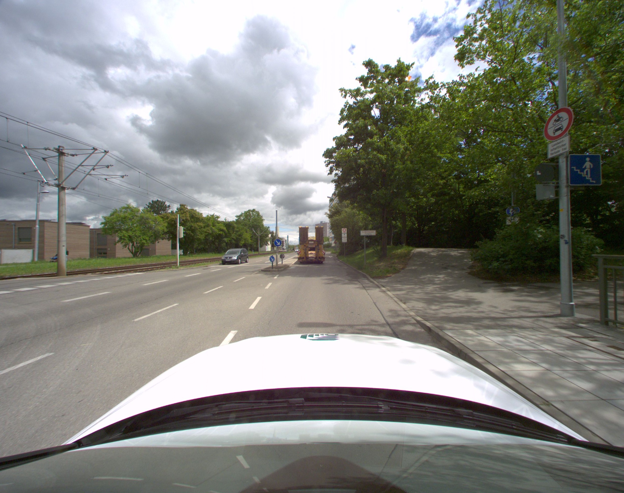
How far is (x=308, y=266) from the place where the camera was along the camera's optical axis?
60.9 ft

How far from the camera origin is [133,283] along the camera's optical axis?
10523 millimetres

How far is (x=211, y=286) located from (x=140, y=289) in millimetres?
2648

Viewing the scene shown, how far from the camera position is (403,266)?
13096mm

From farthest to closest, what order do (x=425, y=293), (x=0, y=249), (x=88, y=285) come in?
(x=0, y=249)
(x=88, y=285)
(x=425, y=293)

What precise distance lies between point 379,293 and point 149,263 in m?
27.2

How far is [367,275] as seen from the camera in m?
11.9

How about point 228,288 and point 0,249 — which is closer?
point 228,288

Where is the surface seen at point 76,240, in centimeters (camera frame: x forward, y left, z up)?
(3689, 3787, 75)

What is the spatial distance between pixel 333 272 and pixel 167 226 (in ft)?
102

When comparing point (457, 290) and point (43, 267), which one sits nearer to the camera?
point (457, 290)

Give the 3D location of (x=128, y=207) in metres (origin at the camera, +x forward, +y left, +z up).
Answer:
(29.37, 23.59, 4.68)

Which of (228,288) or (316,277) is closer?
(228,288)

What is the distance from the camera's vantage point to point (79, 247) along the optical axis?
123 feet

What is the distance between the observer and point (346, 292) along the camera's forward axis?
7791 mm

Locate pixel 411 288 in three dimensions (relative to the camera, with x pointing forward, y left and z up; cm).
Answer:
(808, -330, -150)

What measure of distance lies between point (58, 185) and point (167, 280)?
30.3 ft

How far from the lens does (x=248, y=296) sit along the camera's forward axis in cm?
733

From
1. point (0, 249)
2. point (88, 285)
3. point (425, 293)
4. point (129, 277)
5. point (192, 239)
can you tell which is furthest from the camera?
point (192, 239)

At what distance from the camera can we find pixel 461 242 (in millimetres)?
24796

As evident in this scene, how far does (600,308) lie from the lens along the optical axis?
4902 mm

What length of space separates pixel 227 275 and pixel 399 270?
963cm

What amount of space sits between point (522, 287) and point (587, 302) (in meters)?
1.99
